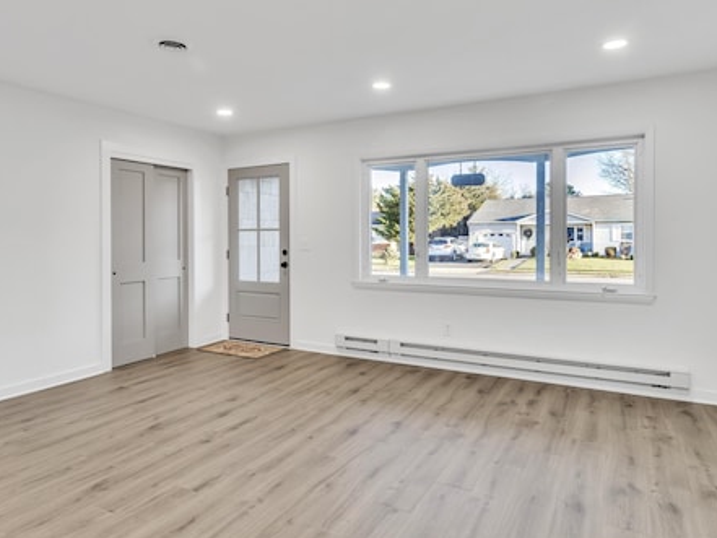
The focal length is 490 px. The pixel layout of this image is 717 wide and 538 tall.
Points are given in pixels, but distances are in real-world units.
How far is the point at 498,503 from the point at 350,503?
0.71m

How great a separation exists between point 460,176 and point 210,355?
3221mm

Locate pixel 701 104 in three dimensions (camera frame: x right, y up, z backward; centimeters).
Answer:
(257, 123, -365)

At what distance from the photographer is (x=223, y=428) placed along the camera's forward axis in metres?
3.33

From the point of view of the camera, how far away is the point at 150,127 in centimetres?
503

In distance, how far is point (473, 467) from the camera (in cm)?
276

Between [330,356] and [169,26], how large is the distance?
346 centimetres

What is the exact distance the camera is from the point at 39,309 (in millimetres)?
4155

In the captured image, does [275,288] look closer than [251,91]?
No

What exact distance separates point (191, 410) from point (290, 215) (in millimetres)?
2544

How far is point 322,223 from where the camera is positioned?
5.37 m

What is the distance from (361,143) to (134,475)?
364 cm

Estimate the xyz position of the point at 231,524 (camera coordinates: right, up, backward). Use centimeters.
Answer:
(-56, -113, -222)

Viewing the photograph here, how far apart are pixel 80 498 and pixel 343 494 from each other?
1286 mm

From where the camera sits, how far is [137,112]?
15.8ft

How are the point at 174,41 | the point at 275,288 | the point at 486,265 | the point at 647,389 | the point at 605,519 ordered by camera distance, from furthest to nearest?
the point at 275,288
the point at 486,265
the point at 647,389
the point at 174,41
the point at 605,519

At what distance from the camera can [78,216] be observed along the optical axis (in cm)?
442

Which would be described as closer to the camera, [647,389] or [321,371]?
[647,389]

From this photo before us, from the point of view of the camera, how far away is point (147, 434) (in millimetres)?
3210

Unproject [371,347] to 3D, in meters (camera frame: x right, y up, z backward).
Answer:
(0.13, -0.79, -5.07)

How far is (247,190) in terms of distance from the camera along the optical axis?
19.2 ft

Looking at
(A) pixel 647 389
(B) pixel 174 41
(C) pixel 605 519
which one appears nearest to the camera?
(C) pixel 605 519
